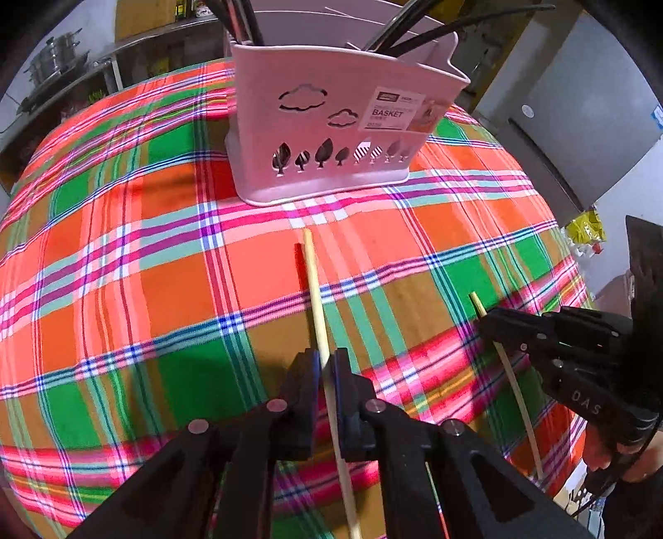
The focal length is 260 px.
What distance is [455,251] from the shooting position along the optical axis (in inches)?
7.13

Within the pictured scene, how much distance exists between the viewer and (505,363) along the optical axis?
0.154 metres

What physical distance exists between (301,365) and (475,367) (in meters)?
0.122

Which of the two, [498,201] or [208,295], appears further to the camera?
[498,201]

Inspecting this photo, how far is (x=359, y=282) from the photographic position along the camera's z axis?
154 mm

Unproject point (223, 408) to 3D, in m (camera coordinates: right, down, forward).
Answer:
(-0.055, 0.062, 0.114)

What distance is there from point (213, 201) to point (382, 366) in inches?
5.98

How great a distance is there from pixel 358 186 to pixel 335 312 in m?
0.100

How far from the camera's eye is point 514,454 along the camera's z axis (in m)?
0.130

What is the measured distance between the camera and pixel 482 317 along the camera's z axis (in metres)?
0.162

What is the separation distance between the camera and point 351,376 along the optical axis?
0.097 meters

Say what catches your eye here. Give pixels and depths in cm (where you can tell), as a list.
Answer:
- grey fridge [580,124]
- tabletop [137,248]: 12.9 cm
- basket [331,124]: 12.2 cm

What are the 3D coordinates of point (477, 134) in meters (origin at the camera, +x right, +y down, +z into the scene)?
(0.214, -0.224, 0.269)

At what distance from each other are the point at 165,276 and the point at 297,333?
0.086 meters

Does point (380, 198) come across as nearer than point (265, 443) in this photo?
No

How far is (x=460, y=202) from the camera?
0.203 meters

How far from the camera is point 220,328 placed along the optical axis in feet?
0.419

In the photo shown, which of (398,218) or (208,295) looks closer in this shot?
(208,295)
